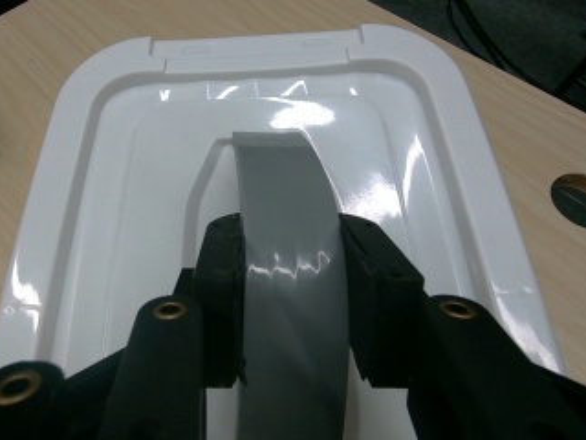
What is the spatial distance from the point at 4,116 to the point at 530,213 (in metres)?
0.452

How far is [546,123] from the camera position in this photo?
1.171 ft

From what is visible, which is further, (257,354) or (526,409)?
(257,354)

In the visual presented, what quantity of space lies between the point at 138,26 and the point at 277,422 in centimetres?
43.2

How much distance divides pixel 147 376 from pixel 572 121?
0.411m

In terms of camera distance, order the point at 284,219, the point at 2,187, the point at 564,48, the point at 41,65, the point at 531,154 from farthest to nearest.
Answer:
the point at 564,48 > the point at 41,65 > the point at 531,154 > the point at 2,187 > the point at 284,219

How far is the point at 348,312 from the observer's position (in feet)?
0.291

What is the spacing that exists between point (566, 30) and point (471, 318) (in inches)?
66.82

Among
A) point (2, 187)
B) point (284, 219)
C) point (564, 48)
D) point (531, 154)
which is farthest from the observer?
point (564, 48)

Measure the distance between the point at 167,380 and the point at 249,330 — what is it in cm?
3.4

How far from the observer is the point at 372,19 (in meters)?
0.416

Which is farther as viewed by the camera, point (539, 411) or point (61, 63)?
point (61, 63)

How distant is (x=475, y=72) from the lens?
383mm

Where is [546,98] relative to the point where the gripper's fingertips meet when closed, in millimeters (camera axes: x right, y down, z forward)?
(224, -113, 258)

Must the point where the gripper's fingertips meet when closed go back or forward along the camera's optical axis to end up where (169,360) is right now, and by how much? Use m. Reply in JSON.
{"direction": "back", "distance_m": 0.057}

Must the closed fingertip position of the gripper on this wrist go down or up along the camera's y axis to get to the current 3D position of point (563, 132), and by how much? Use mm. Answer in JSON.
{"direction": "up", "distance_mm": 79}

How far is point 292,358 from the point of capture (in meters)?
0.086

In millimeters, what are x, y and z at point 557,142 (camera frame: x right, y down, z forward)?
(216, -64, 348)

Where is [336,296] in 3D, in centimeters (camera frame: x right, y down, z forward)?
(0.9, 1.7, 8.8)

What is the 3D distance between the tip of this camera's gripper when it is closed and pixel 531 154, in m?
0.305

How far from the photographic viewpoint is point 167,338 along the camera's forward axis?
0.199ft

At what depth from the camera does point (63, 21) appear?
0.405 m

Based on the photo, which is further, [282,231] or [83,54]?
[83,54]

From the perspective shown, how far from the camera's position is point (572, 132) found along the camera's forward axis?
353 millimetres

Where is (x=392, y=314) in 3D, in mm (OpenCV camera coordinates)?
(19, 18, 77)

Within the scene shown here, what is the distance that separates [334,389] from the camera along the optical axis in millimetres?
87
